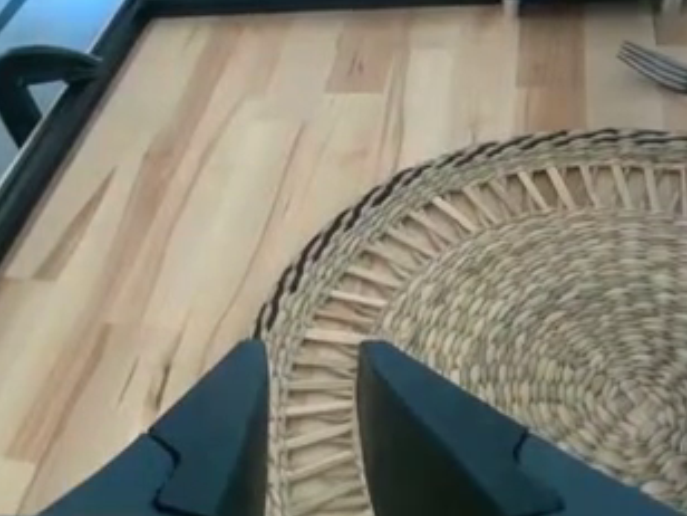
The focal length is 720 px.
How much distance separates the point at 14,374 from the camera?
40.2 cm

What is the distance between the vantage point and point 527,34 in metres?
0.54

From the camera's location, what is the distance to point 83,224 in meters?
0.47

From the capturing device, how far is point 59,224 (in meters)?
0.48

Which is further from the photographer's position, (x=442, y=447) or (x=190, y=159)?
(x=190, y=159)

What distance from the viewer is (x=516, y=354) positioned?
36.8cm

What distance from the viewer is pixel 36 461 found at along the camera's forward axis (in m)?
0.36

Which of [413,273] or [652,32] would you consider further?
[652,32]

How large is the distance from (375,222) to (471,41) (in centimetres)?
19.3

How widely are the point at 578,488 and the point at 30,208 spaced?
48.9 centimetres

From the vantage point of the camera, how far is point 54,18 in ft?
7.98

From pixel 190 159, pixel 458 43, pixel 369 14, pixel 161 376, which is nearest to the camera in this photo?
pixel 161 376

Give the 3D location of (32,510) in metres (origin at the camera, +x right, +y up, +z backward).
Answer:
(-0.157, -0.127, -0.347)

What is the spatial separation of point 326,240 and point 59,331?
0.557 feet

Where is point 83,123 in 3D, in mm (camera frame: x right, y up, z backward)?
(-203, 105, -543)

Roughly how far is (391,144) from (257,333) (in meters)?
0.17

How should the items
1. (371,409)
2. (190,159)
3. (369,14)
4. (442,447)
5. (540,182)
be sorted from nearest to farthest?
(442,447) → (371,409) → (540,182) → (190,159) → (369,14)

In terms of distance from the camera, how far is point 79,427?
14.73 inches

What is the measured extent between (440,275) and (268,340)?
3.94 inches

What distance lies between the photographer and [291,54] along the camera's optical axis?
56.8 cm

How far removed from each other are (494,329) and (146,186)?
0.839ft

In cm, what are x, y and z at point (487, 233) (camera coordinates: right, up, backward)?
(7.9, 1.4, -41.9)
